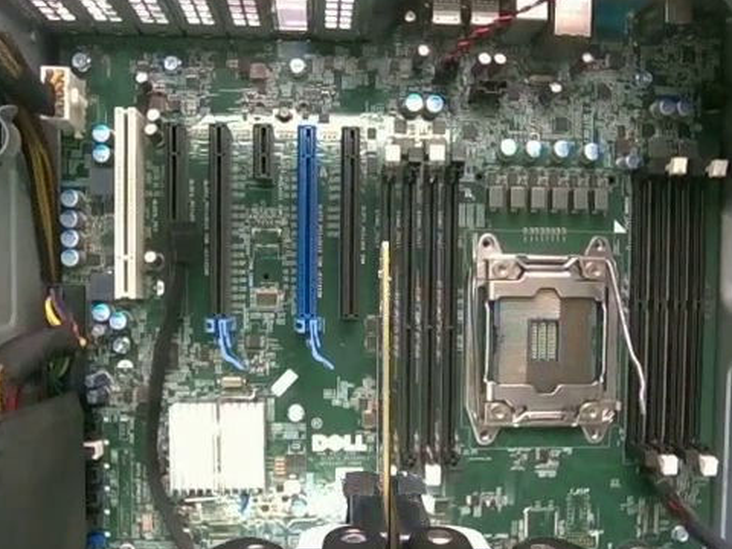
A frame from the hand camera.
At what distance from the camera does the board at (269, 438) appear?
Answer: 28.5 centimetres.
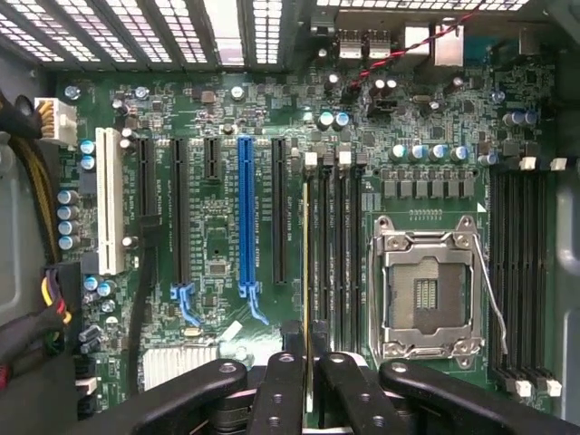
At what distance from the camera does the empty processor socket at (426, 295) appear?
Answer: 23.3 centimetres.
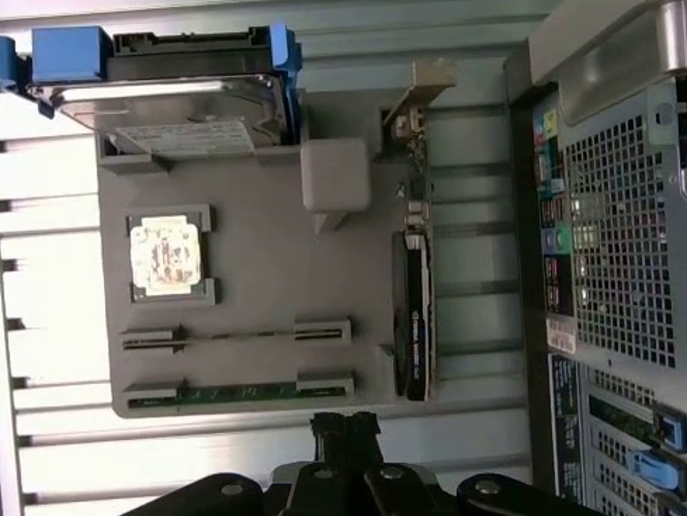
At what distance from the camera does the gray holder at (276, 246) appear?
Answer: 35.9 centimetres.
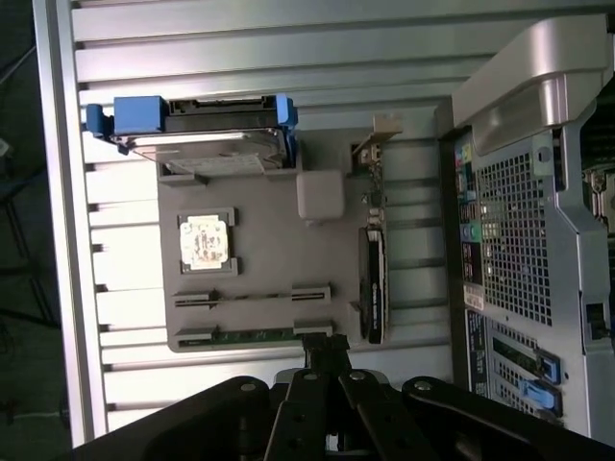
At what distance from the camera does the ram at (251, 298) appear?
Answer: 35.8 centimetres.
